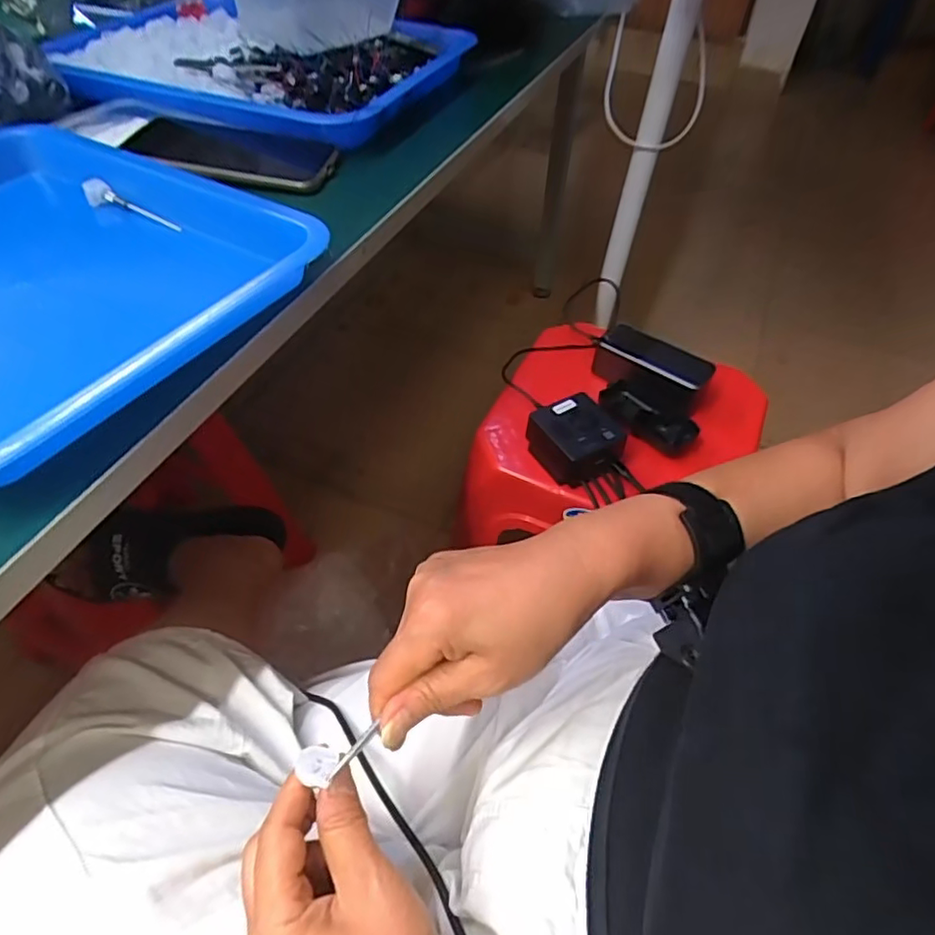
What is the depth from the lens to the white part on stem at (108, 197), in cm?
43.3
